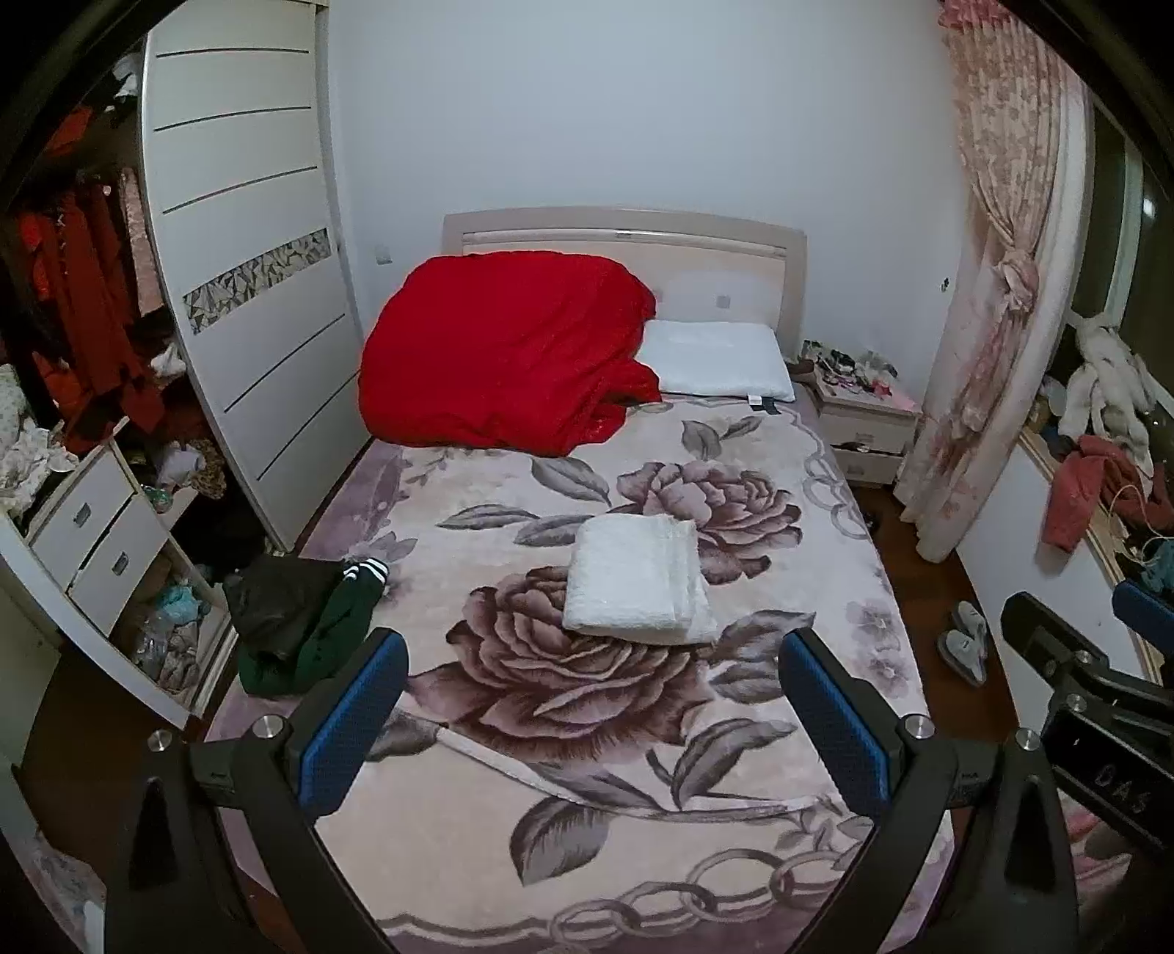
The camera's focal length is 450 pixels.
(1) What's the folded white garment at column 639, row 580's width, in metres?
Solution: 0.246
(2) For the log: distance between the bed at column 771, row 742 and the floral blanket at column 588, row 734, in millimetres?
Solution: 304
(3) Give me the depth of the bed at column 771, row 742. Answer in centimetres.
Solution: 61.0
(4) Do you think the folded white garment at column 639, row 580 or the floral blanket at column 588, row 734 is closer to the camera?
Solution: floral blanket
